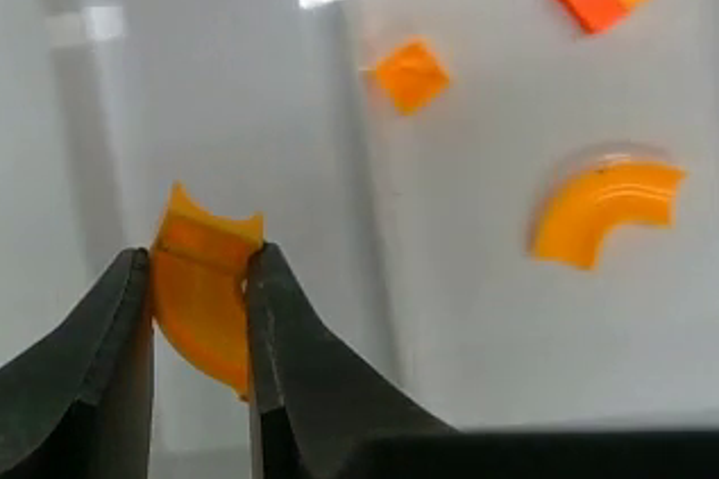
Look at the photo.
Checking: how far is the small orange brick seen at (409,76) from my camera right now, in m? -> The camera is 0.24 m from the small orange brick seen at (409,76).
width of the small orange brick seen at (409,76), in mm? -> About 16 mm.
